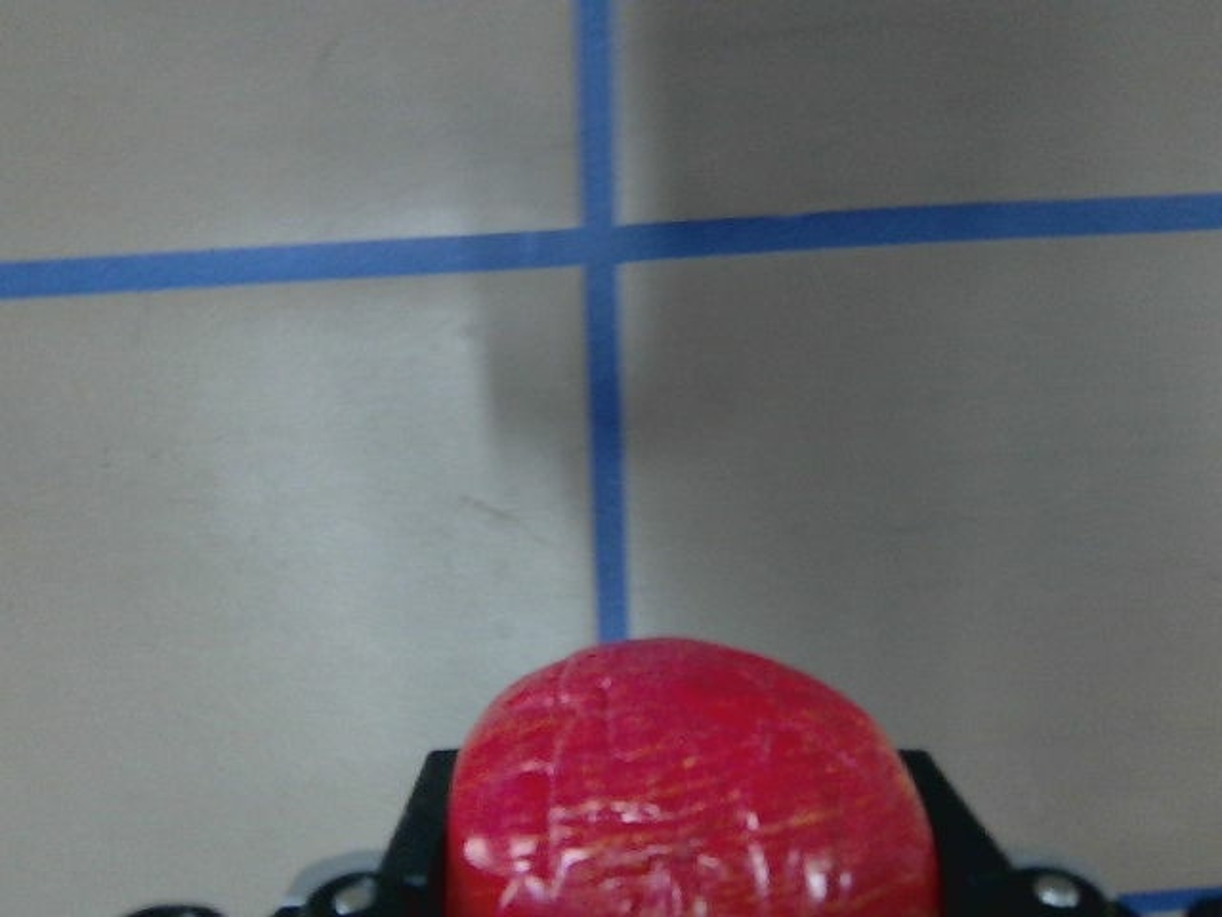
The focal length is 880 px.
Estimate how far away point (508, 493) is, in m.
0.26
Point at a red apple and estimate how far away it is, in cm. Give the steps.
Position in the image: (646, 778)
Edge pixels: (455, 777), (907, 777)
Size in the image = 907 - 455 = 452 px
Actual size ≈ 7.0 cm
Distance from the camera = focal length × actual size / size in the image = 880 × 7.0 / 452 = 13.6 cm
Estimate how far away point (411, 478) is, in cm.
26.1
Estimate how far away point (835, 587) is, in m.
0.28
